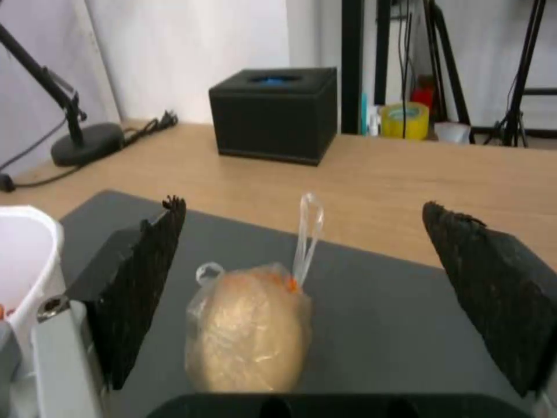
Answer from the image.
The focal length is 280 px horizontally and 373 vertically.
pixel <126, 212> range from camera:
0.413 metres
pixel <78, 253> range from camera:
0.355 metres
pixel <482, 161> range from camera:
0.409 metres
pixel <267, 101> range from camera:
0.447 metres
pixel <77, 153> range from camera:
0.560 metres
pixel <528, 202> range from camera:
0.332 metres
